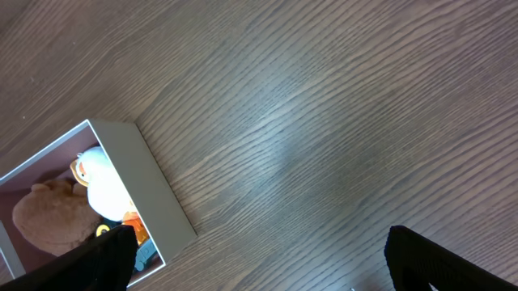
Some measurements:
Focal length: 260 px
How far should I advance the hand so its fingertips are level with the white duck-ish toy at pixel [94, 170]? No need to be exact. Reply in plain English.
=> 21 centimeters from the fingertips.
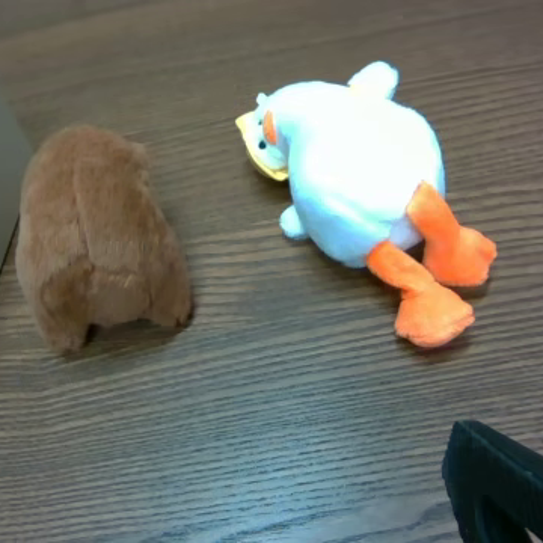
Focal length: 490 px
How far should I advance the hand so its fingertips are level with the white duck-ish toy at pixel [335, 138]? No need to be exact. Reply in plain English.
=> 17 centimeters from the fingertips.
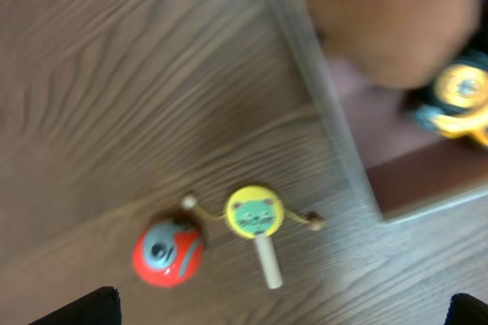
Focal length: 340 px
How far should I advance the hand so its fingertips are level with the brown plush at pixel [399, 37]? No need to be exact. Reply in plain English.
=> 12 centimeters from the fingertips.
